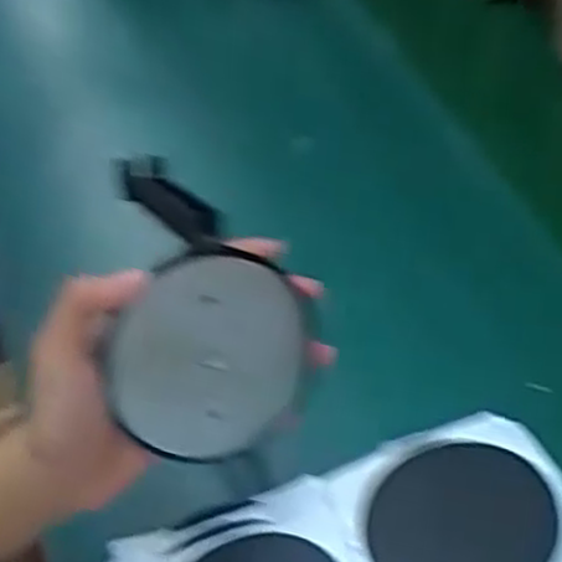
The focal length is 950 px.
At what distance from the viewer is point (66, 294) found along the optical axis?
38.9cm

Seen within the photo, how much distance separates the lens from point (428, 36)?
2.828 feet

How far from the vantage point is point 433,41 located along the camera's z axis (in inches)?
33.72

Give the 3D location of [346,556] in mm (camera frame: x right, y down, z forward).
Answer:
(32, 133, 446)

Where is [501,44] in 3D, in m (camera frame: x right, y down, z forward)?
(0.181, -0.192, 0.810)

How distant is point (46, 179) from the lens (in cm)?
164.1

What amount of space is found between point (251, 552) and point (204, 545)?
2.5 centimetres

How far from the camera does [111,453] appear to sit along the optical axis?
0.409 meters

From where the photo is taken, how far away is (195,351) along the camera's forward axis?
42.9 centimetres

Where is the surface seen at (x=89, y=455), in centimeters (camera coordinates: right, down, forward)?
(-8.3, 7.6, 40.4)

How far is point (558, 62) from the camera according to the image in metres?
0.765

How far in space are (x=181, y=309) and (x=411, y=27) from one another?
540 millimetres

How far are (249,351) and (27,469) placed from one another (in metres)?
0.111

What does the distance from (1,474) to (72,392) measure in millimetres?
51

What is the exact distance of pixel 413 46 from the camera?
2.870 ft

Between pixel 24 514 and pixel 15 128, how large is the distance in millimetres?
1329

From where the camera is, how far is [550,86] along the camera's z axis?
76.3 centimetres

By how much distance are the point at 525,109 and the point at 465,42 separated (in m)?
0.093
